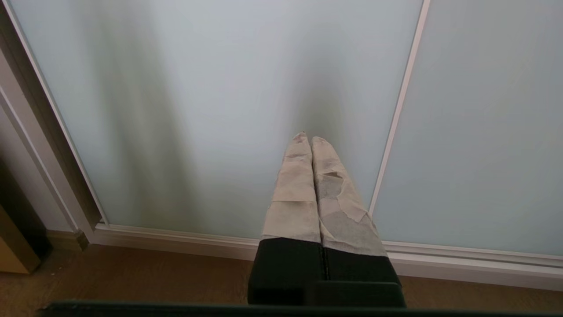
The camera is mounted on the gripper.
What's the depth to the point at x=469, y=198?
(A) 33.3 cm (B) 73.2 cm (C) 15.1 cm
B
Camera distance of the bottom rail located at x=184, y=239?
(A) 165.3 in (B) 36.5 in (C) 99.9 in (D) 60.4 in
B
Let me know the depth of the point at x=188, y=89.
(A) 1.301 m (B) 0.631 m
B
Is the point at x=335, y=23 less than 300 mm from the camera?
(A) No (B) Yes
A
